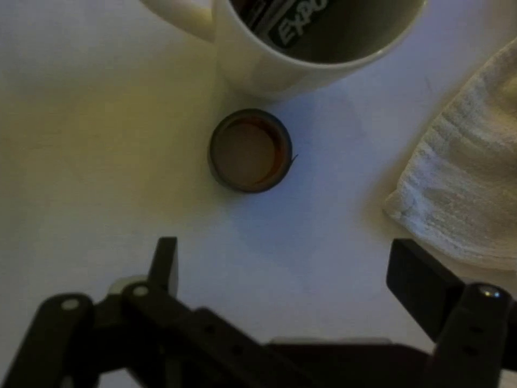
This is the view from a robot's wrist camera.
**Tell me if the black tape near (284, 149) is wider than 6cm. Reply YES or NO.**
NO

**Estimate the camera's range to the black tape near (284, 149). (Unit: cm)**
22.2cm

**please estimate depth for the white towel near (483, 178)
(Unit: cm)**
25.1cm

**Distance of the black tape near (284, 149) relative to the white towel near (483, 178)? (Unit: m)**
0.135m

